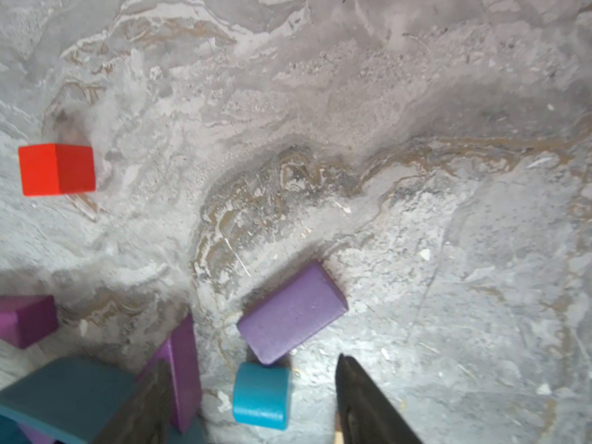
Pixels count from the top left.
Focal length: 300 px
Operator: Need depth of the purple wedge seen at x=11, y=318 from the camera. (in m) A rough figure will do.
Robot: approx. 0.18 metres
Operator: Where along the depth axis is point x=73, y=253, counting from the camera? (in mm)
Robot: approx. 203 millimetres
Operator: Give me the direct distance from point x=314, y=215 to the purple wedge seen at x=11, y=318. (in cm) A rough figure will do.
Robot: approx. 21 centimetres
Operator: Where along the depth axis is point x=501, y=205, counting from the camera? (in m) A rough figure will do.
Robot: approx. 0.17 metres
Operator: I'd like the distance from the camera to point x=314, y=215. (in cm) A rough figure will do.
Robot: approx. 18 centimetres
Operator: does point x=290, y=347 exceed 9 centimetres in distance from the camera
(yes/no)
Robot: yes
